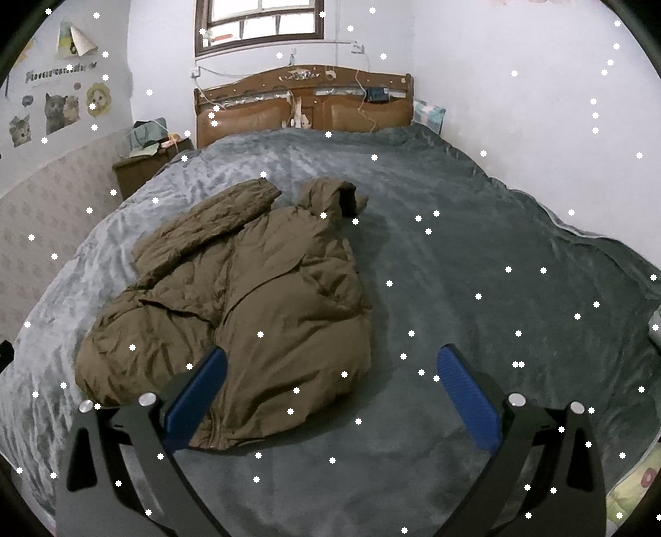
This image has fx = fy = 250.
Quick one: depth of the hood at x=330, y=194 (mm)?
~518 mm
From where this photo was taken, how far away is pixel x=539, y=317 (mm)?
~371 mm
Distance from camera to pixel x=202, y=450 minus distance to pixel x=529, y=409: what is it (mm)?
~157 mm
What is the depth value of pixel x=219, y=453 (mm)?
~211 mm
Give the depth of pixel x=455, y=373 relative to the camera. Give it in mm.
~88 mm
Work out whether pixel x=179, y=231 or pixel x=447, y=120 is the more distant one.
pixel x=447, y=120
